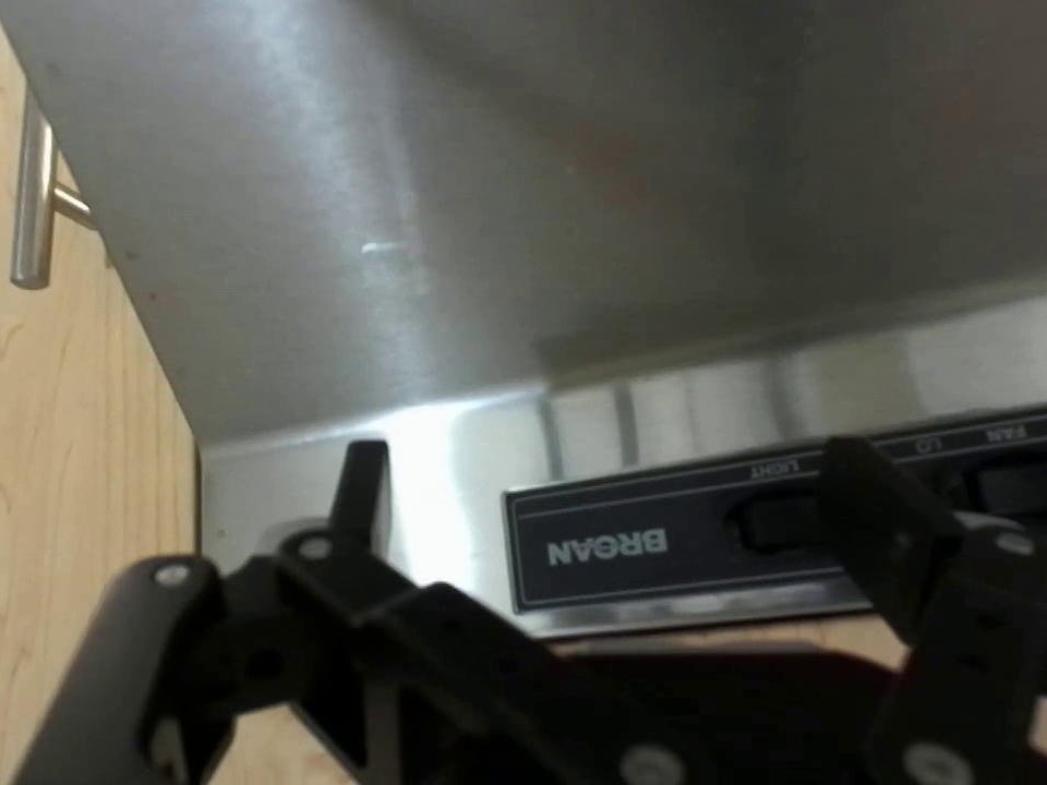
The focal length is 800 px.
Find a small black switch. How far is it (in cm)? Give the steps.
Position in the image: (1034, 486)
Endpoints: (1026, 462), (1033, 515)
Span in pixels = √((1033 - 1026)² + (515 - 462)²) = 53 px
Real span ≈ 1.1 cm
Distance from the camera = focal length · real span / span in pixels = 800 · 1.1 / 53 = 16.6 cm
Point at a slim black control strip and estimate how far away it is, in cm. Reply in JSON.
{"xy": [699, 527], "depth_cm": 19.4}
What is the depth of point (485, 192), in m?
0.165
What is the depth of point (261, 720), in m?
0.226
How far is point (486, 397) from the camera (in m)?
0.218
